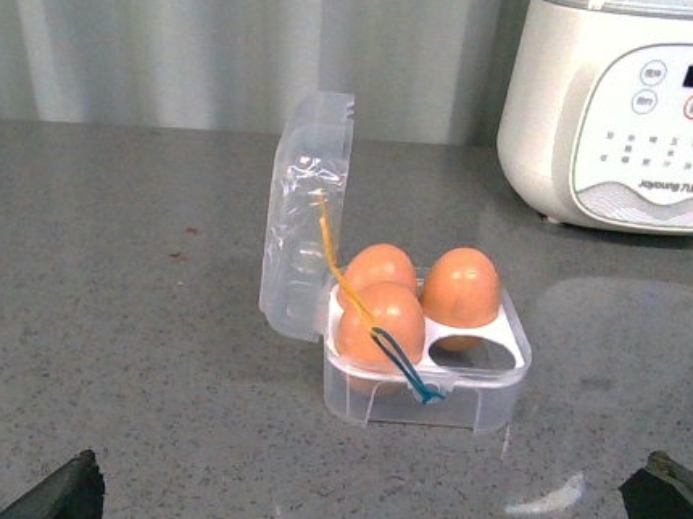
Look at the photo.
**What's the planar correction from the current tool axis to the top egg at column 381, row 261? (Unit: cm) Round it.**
Go 3 cm to the right and 6 cm down.

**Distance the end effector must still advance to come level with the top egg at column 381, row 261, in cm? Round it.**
Approximately 23 cm.

